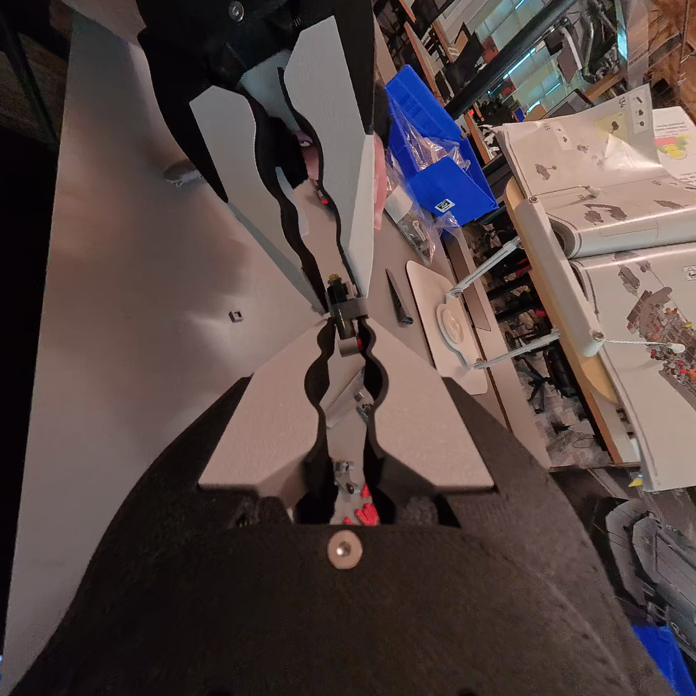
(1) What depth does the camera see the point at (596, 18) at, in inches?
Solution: 185.3 in
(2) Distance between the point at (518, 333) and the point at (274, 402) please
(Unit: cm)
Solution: 435.7 cm
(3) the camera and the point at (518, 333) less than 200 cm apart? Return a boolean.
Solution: False
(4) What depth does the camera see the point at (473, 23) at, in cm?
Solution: 479.4 cm
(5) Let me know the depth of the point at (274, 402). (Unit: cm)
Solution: 8.4 cm
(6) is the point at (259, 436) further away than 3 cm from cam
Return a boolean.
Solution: True
